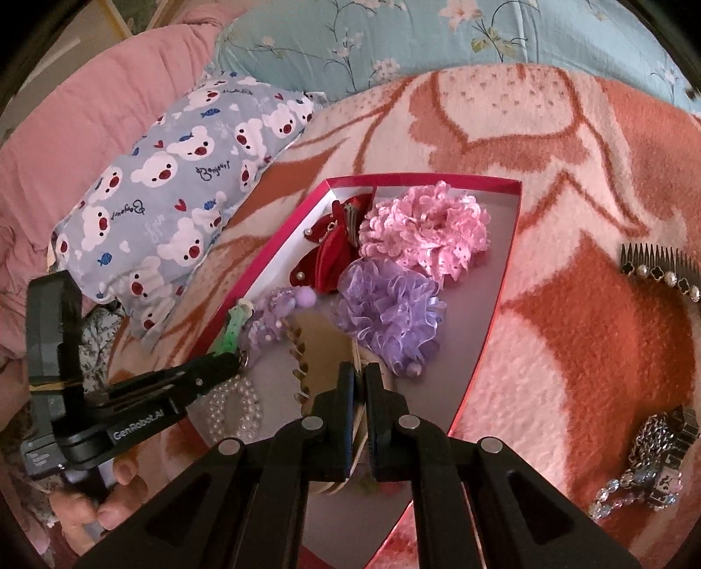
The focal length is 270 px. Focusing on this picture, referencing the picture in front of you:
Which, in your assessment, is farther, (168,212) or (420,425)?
(168,212)

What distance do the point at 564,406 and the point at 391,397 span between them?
0.342ft

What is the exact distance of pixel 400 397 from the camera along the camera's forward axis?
3.76 inches

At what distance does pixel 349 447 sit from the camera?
0.073m

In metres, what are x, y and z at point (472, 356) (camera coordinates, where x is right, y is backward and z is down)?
(0.064, -0.138, 0.031)

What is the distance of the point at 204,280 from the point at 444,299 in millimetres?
315

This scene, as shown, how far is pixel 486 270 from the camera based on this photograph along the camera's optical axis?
0.534 ft

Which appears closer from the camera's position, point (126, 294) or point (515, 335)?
point (515, 335)

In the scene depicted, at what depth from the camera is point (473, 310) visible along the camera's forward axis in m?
0.153

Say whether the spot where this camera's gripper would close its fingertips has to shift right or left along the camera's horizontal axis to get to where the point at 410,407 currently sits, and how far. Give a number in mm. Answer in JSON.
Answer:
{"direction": "right", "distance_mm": 29}

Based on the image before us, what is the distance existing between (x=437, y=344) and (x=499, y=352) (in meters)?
0.039

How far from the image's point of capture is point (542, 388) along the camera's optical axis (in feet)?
0.389

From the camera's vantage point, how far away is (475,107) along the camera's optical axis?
0.871ft

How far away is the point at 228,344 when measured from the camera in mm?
194

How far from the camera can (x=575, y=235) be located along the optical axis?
15.7 cm

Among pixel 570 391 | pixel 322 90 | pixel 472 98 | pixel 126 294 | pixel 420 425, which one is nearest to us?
pixel 420 425

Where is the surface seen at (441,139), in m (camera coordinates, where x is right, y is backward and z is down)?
(0.102, -0.269, -0.191)

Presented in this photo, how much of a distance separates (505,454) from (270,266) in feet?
0.823

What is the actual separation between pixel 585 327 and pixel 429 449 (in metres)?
0.138

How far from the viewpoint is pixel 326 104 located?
1.431 feet

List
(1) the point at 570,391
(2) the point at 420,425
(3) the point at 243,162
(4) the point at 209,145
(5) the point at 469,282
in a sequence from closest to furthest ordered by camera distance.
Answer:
(2) the point at 420,425, (1) the point at 570,391, (5) the point at 469,282, (4) the point at 209,145, (3) the point at 243,162

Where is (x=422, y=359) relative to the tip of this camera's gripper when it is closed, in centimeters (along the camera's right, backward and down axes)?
(3.6, -1.7, -0.3)

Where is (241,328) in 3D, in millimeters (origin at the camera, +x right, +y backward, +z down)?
(-91, -201, 23)

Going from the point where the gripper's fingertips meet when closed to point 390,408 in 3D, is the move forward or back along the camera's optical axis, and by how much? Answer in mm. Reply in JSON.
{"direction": "back", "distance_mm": 40}

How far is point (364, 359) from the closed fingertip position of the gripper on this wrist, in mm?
10

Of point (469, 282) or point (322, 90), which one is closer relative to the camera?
point (469, 282)

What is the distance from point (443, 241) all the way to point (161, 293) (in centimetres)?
37.2
